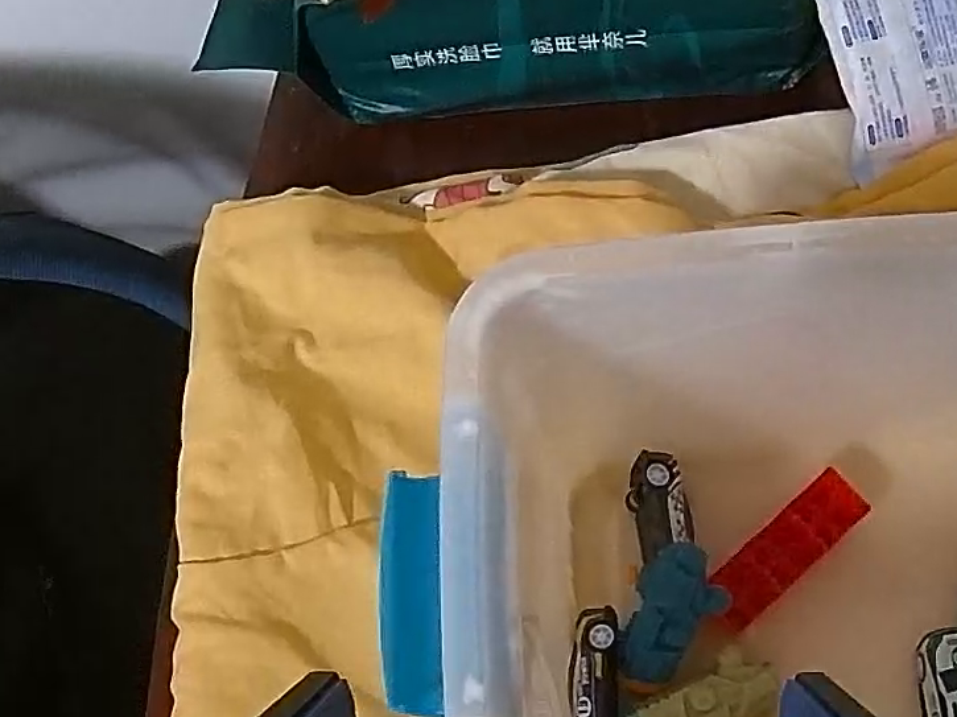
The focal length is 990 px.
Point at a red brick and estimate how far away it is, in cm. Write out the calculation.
Location: (795, 546)
Endpoints: (726, 606), (852, 486)
Size in pixels = √((852 − 726)² + (606 − 486)²) = 174 px
Actual size ≈ 6.9 cm
Depth = focal length × actual size ÷ size in pixels = 990 × 6.9 ÷ 174 = 39.3 cm
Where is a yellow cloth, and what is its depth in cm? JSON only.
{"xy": [304, 431], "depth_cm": 42.7}
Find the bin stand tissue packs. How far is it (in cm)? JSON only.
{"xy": [568, 21], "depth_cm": 45.9}
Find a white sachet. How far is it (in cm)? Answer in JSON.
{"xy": [911, 41], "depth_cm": 41.7}
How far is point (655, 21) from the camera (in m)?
0.457
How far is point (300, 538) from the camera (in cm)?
40.8
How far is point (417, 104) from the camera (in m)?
0.514
